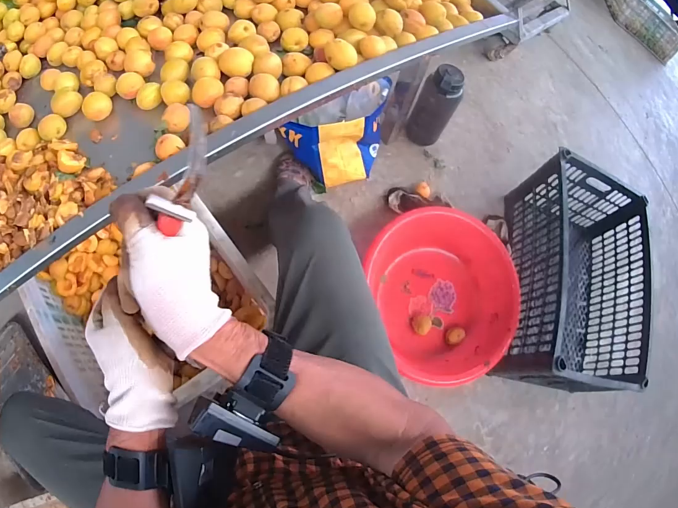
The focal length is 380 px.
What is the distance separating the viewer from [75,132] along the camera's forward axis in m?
0.45

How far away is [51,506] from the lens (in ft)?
1.89

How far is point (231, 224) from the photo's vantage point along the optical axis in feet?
2.86

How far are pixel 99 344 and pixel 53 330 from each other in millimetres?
378

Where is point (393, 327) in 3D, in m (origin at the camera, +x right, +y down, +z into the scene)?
(0.130, 0.168, 0.866)

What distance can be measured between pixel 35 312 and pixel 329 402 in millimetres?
546

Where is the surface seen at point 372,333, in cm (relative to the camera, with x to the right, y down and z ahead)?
(4.2, 9.4, 44.7)

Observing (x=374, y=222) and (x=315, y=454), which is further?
(x=374, y=222)

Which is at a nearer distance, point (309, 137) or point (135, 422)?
point (135, 422)

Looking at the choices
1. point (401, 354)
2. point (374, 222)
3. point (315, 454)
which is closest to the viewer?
point (315, 454)

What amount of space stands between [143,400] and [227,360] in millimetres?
81

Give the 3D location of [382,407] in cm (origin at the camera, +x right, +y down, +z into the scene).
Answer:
(3.6, 11.3, 26.5)

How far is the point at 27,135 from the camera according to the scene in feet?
1.29

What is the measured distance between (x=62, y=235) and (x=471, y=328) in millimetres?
858

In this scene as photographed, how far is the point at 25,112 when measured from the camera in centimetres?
41.5

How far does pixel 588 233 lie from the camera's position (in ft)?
3.38

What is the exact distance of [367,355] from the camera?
1.420 feet

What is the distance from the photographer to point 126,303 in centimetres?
25.9

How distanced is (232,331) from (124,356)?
9.2cm

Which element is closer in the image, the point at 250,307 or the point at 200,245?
the point at 200,245

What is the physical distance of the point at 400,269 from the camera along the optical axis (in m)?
0.89

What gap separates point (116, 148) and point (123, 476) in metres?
0.42

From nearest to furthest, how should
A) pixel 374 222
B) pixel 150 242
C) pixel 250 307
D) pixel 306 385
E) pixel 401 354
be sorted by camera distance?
1. pixel 150 242
2. pixel 306 385
3. pixel 250 307
4. pixel 401 354
5. pixel 374 222
